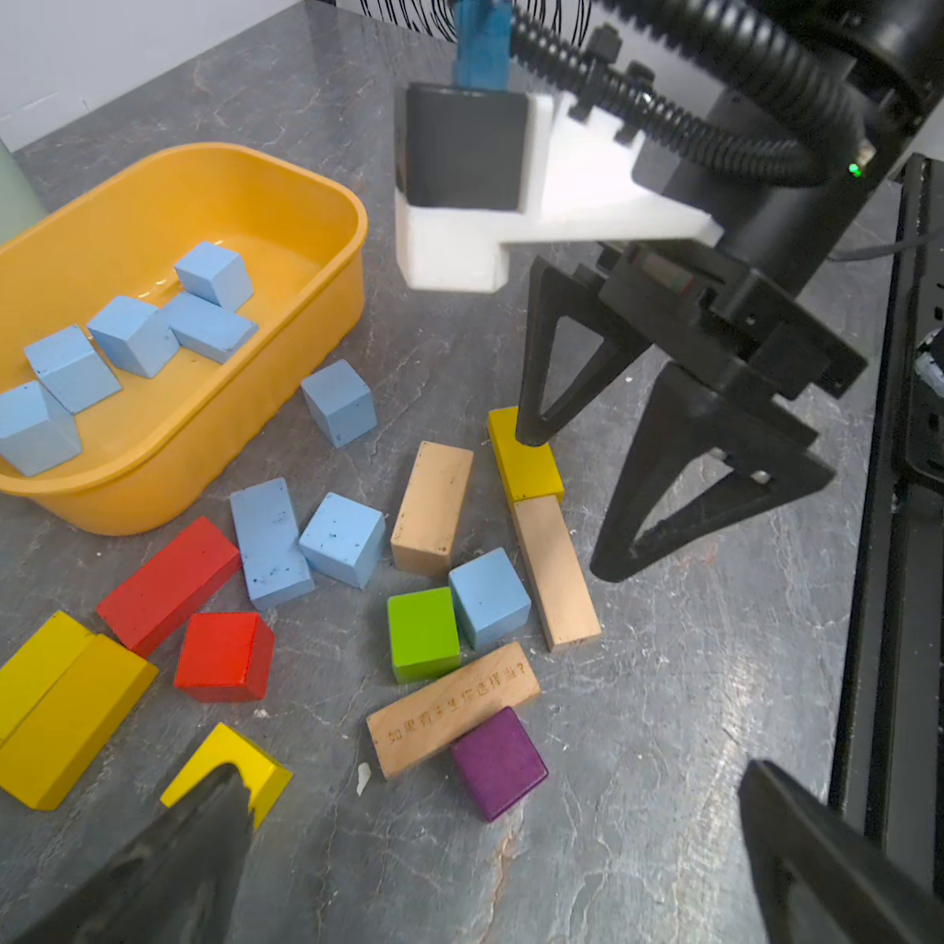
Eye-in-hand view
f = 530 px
<question>If this photo were placed immediately to the right of another photo, would the yellow tub at column 110, row 507 be closer to the join than to this photo's outer edge?
(a) yes
(b) no</question>
<answer>(a)</answer>
<question>Suppose the picture is rotated 270 degrees counterclockwise. Is the yellow tub at column 110, row 507 then in the bottom or top half?
(a) top
(b) bottom</question>
<answer>(a)</answer>
